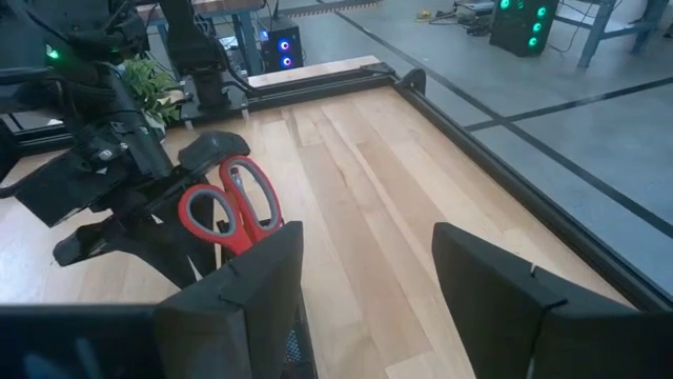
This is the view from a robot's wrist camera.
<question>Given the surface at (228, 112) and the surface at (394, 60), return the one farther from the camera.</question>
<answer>the surface at (394, 60)</answer>
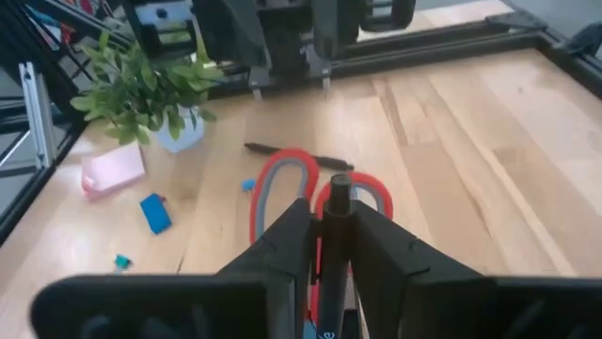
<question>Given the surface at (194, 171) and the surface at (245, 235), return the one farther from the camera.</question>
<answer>the surface at (194, 171)</answer>
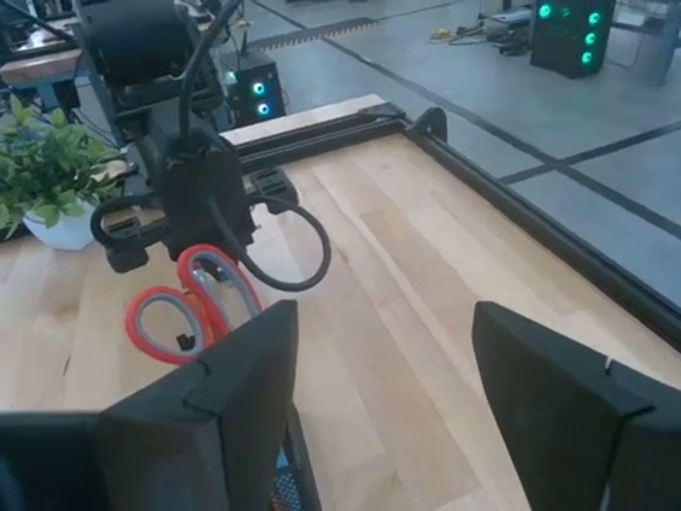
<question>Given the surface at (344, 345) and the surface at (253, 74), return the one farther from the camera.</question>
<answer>the surface at (253, 74)</answer>
